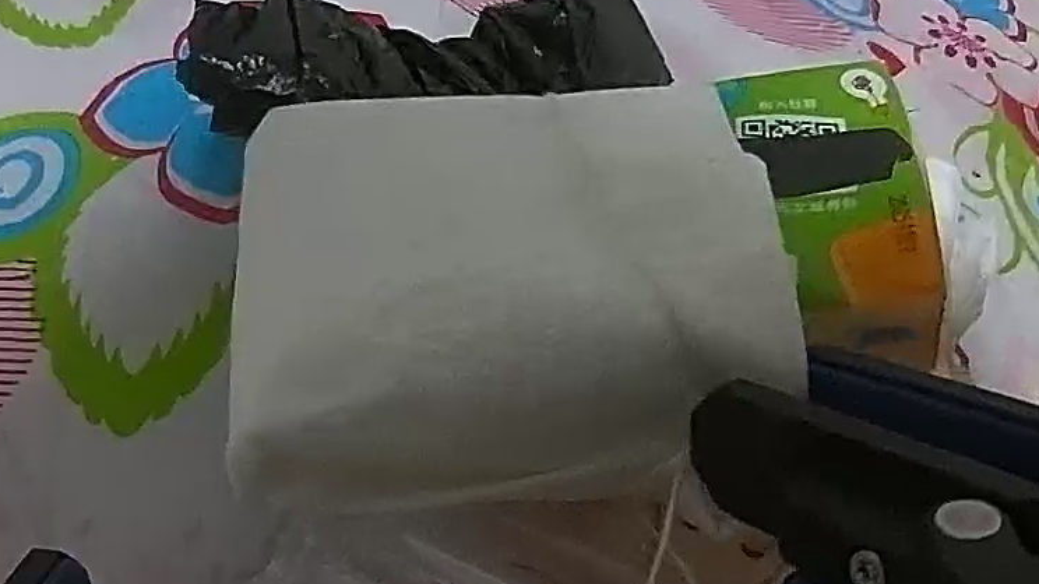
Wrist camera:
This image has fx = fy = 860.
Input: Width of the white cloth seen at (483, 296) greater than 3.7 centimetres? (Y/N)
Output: Y
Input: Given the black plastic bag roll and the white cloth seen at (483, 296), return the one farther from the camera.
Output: black plastic bag roll
